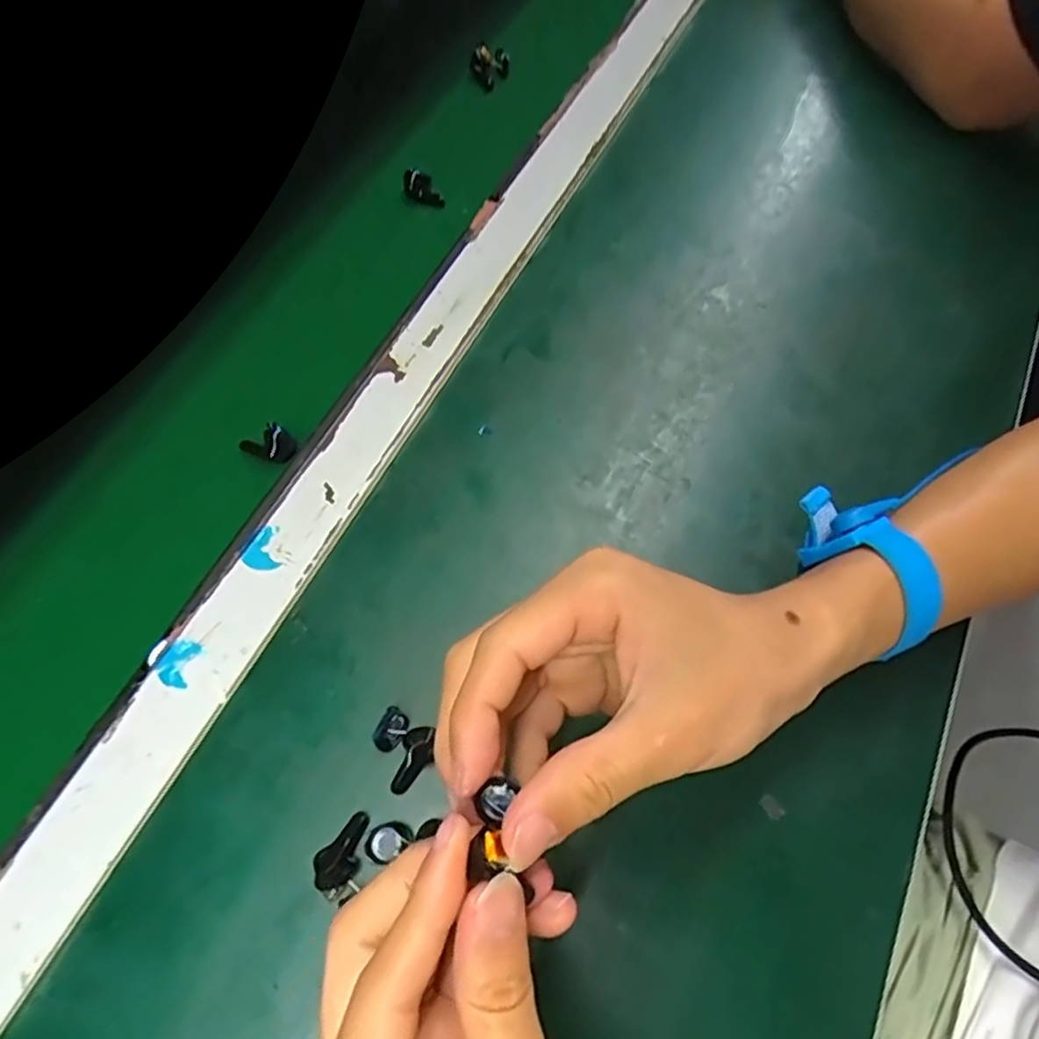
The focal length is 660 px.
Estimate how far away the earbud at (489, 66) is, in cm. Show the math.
Edge pixels: (485, 42), (485, 91)
Real size ≈ 3.6 cm
Size in pixels = 91 − 42 = 49 px
Depth = focal length × real size / size in pixels = 660 × 3.6 / 49 = 48.5 cm
